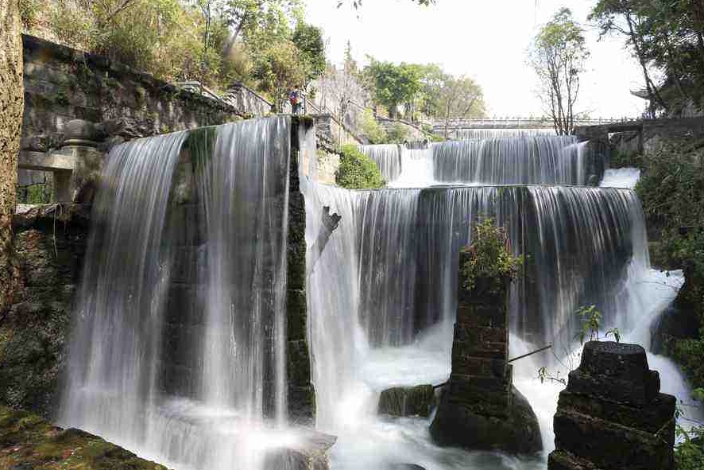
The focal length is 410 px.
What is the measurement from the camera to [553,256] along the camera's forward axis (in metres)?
9.06

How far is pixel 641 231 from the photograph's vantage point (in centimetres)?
975

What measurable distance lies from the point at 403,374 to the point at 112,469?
630cm

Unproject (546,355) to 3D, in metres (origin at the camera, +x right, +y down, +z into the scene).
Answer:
(3.93, 2.44, 8.35)

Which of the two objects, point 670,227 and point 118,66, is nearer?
point 118,66

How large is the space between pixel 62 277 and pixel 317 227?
11.3 ft

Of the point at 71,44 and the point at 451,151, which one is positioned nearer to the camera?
the point at 71,44

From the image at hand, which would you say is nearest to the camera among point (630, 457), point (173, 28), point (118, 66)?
point (630, 457)

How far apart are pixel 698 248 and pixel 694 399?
2580 millimetres

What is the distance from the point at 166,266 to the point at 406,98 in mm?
36001

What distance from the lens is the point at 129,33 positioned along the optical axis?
1024 cm

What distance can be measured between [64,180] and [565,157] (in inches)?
626

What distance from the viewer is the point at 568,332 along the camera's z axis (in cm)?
878

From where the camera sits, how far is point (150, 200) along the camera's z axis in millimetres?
5396

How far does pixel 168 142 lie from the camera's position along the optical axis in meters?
5.50

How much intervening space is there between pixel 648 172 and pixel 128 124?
12.6m

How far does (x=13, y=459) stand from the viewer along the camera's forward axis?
2067 mm

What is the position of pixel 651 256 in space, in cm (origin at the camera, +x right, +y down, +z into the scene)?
(694, 50, 959)

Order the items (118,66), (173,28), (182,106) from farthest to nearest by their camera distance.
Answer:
(173,28), (182,106), (118,66)

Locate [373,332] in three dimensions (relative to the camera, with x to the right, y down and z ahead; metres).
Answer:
(0.48, 2.22, 9.44)

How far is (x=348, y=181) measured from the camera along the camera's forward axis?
56.1ft

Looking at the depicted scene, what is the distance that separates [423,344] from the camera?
899 cm

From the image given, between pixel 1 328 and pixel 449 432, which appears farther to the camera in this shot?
pixel 449 432
